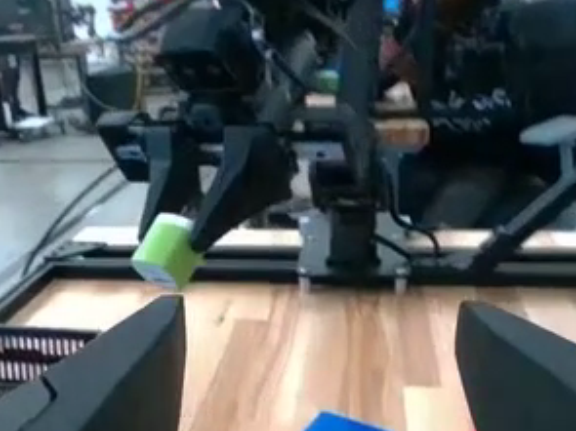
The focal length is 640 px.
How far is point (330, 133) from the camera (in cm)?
37.6
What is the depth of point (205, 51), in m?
0.37
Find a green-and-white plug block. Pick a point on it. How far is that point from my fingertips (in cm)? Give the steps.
Where the fingertips would meet: pixel (331, 338), depth ~ 11.0 cm
Green-and-white plug block: pixel (163, 260), depth ~ 35.6 cm
Ahead = object depth - fingertip depth = 35.6 - 11.0 = 24.6 cm
Right of the fingertips ~ -7.2 cm
Down from the fingertips ~ -0.1 cm
Distance = sqrt(ahead**2 + right**2 + down**2) = sqrt(24.6**2 + (-7.2)**2 + (-0.1)**2) = 25.6 cm
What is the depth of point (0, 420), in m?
0.07
